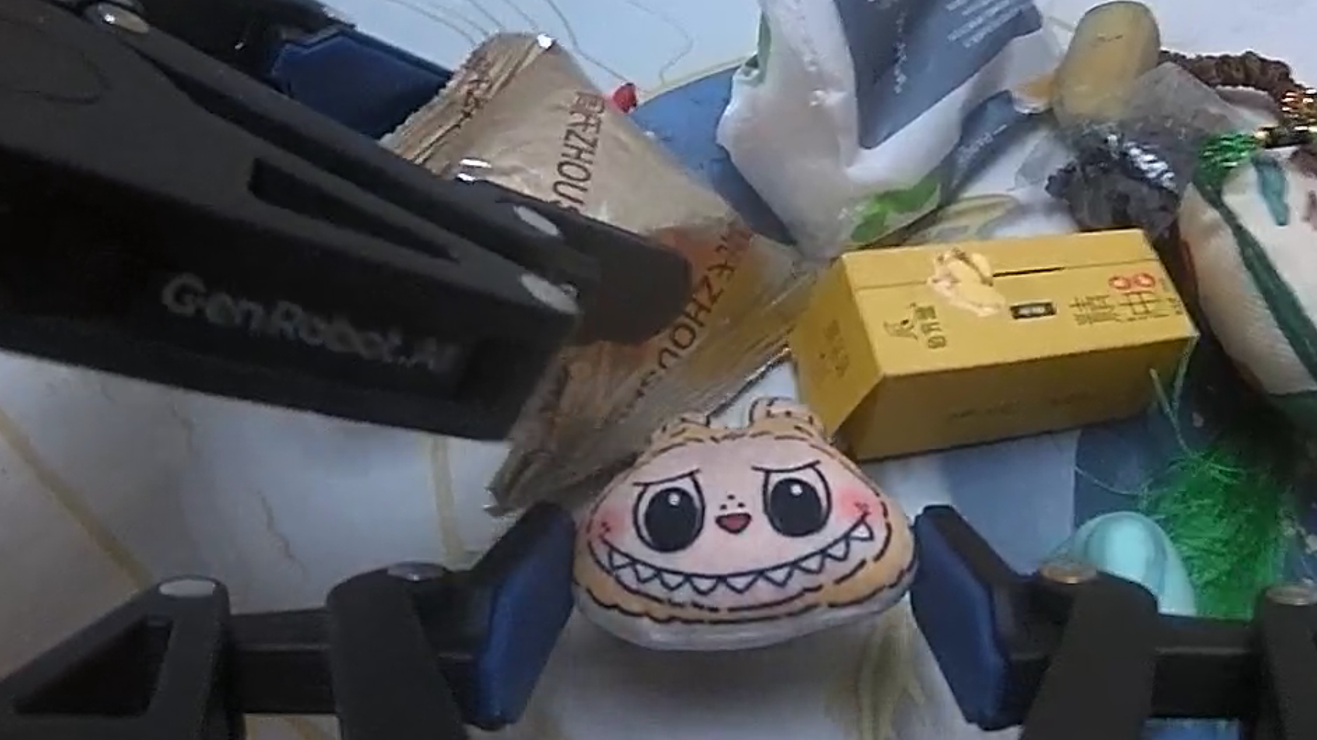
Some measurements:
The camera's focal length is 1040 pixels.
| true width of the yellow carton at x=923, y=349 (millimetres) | 38 |
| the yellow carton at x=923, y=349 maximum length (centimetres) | 7.5 |
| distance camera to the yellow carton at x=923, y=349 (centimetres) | 17.6 |
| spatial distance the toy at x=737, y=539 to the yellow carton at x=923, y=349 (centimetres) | 6.3 |
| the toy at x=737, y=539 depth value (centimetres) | 12.4 |
